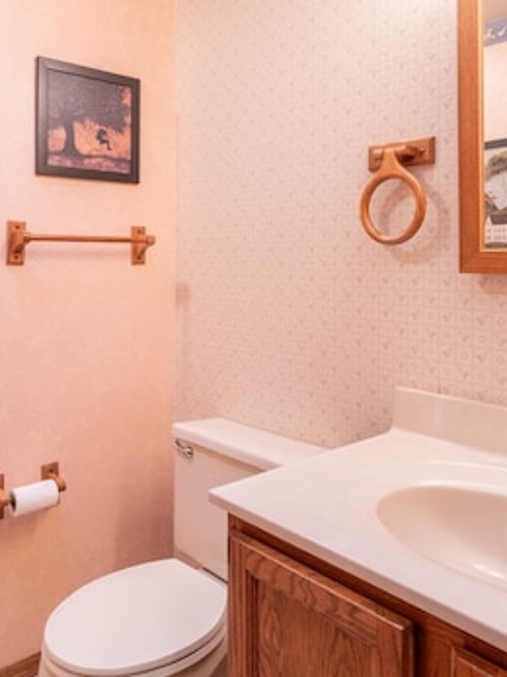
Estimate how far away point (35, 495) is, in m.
1.610
